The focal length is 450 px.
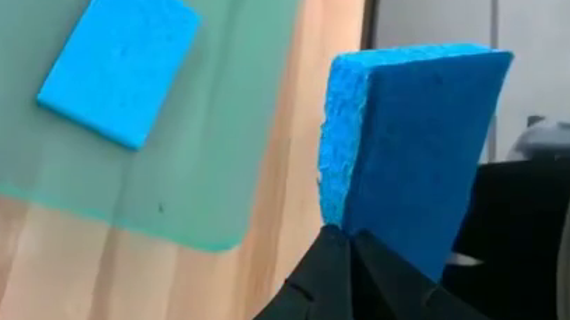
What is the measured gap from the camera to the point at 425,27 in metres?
1.985

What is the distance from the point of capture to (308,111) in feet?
1.262

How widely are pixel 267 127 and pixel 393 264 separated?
0.920 ft

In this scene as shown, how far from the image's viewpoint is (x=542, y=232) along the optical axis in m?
0.547

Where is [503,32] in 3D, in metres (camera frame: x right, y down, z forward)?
(1.205, -0.700, 2.426)

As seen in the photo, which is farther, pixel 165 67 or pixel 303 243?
pixel 303 243

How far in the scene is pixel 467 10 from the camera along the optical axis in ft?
7.282

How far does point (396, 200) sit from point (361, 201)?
11 millimetres

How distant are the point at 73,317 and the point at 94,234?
0.047 m

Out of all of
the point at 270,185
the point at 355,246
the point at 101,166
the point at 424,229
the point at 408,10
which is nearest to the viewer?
the point at 355,246

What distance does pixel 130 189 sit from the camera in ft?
0.945

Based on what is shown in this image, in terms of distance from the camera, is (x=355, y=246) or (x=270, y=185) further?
(x=270, y=185)

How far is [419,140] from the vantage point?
0.106 m

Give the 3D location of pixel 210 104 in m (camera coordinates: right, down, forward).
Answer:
(-0.053, -0.040, 0.330)

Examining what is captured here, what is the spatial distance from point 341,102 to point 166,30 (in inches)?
8.89

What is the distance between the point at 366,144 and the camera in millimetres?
100

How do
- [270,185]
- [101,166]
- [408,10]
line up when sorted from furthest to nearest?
[408,10] → [270,185] → [101,166]

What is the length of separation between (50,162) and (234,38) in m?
0.159

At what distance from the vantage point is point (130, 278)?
280mm

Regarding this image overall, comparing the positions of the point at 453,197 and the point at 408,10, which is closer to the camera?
the point at 453,197

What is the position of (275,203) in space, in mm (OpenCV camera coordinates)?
(-6, 34, 351)

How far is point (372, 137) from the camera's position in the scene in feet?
0.326

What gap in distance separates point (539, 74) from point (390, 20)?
1.343m
